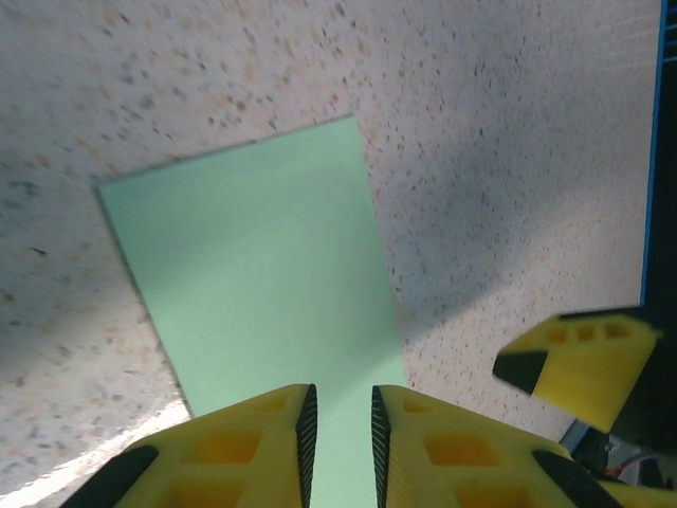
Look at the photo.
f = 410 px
Prompt: If I'm looking through this camera, how far away is the point at 650,435?
Response: About 182 mm

Prompt: From the camera, how far is the point at 523,337?
Response: About 193 mm

Prompt: If I'm looking through this camera, how far away is the point at 424,110?
Response: About 194 mm

Prompt: Estimate, in the real 3D scene, the distance from the point at 330,230 to the point at 159,370.
Response: About 78 mm

